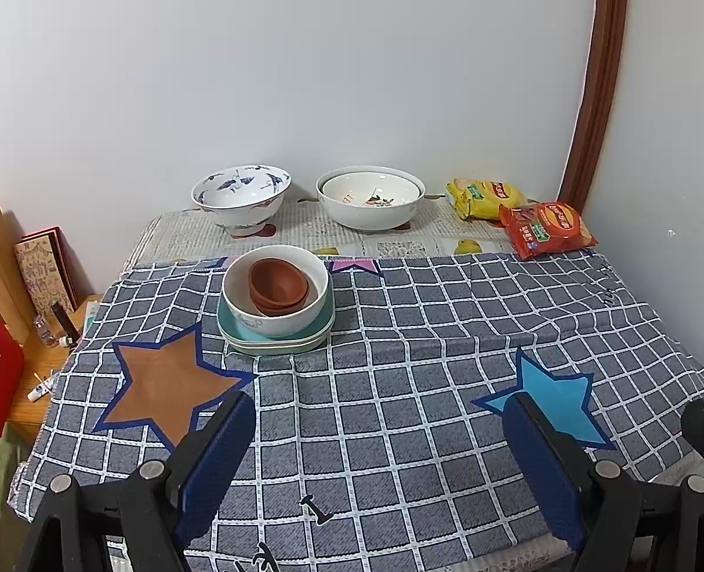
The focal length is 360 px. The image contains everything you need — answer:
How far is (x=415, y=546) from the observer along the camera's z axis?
0.24 meters

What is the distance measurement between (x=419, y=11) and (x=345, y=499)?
2.505ft

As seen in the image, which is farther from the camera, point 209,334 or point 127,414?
point 209,334

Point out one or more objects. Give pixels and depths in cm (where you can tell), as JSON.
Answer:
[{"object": "paler printed cover", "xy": [298, 236]}, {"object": "blue-patterned bowl", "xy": [240, 195], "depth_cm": 66.4}, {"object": "red snack bag", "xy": [547, 228], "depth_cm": 56.6}, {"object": "brown star", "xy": [164, 390], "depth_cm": 34.4}, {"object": "yellow snack bag", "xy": [484, 197], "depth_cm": 65.4}, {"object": "wide white bowl", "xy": [370, 195], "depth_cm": 69.9}]

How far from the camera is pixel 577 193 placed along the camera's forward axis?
0.76 meters

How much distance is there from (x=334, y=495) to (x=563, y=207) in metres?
0.64

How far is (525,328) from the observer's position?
43.8 cm

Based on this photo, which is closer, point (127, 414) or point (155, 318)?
point (127, 414)

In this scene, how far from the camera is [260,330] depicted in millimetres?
375

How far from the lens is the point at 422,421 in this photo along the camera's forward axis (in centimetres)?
33.8

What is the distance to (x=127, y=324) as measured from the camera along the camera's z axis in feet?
1.38

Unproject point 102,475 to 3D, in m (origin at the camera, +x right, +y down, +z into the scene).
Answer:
(-0.259, 0.186, 0.259)

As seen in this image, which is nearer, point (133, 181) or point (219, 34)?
point (219, 34)

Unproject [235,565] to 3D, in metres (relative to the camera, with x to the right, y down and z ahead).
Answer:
(-0.102, 0.228, 0.217)

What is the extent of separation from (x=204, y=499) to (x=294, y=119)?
0.68 m

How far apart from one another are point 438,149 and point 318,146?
0.822 feet

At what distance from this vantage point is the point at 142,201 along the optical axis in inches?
26.25

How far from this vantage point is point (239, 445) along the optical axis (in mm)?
99
